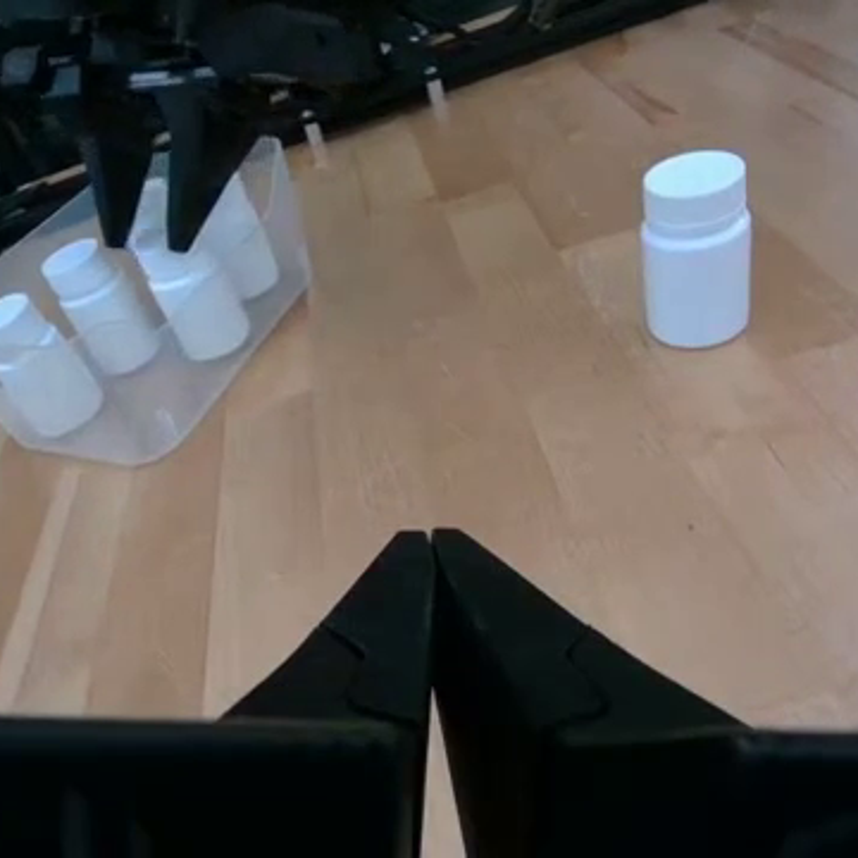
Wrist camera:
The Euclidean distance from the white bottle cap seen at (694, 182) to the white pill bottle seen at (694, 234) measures 1.9 centimeters.
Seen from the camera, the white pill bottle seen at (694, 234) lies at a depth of 29.1 centimeters.
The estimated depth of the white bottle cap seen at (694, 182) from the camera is 28.8 centimeters.
